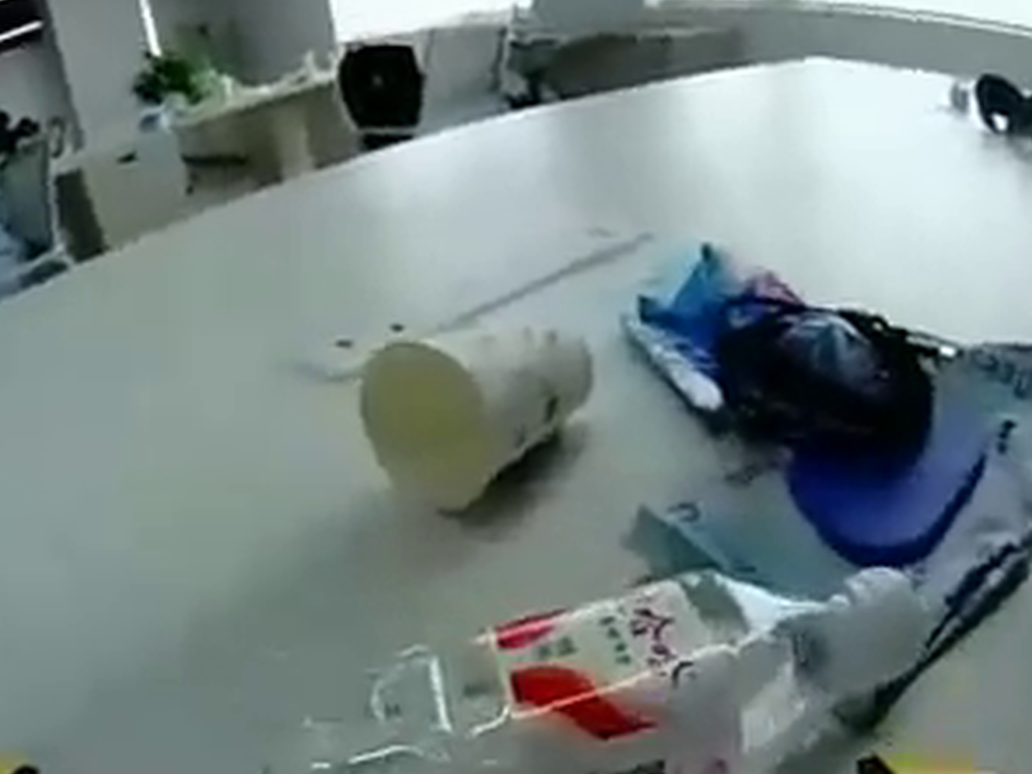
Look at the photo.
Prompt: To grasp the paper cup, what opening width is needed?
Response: The true width of the paper cup is 2.2 inches.

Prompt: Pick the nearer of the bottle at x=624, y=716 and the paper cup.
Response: For the bottle at x=624, y=716 versus the paper cup, closer to the camera is the bottle.

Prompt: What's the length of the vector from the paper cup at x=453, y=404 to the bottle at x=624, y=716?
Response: As the crow flies, the paper cup at x=453, y=404 to the bottle at x=624, y=716 is 5.8 inches.

